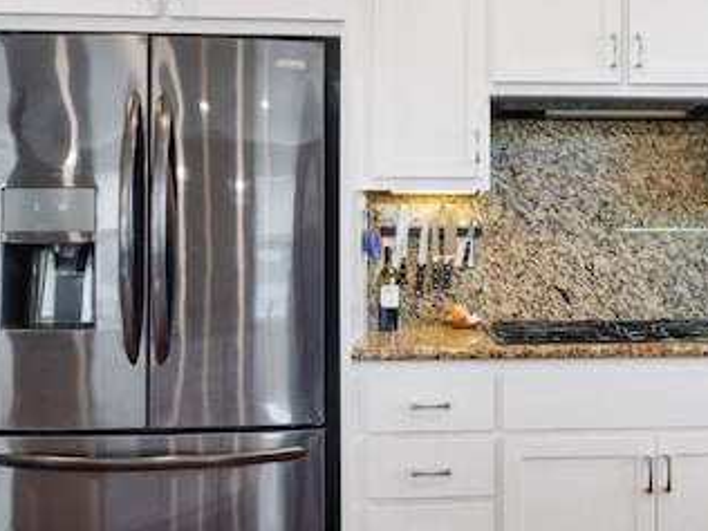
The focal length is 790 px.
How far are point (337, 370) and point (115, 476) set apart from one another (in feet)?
2.07

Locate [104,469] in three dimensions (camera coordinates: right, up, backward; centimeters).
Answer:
(-64, -53, -213)

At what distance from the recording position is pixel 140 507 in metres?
2.15

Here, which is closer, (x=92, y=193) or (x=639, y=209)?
(x=92, y=193)

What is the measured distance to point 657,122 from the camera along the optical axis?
284 cm

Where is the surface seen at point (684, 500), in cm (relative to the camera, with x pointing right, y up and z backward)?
(96, -68, -218)

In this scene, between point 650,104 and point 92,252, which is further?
point 650,104

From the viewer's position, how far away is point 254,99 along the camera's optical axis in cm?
216

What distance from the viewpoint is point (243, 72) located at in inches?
85.0

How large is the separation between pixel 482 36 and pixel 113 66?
43.7 inches

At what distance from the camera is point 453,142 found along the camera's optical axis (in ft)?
8.28

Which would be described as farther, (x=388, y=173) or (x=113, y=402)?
(x=388, y=173)

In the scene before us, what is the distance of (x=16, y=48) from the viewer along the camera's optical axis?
2195 mm

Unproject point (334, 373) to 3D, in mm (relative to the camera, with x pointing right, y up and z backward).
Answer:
(-46, -294, -2176)

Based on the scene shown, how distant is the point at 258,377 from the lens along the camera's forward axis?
214cm

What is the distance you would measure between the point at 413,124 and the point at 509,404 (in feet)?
3.08

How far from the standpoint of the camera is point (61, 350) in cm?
217

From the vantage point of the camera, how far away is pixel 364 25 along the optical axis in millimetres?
2548

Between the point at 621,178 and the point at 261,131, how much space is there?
1.41 meters

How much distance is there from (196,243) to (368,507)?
875 millimetres

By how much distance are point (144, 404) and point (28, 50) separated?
0.96 m
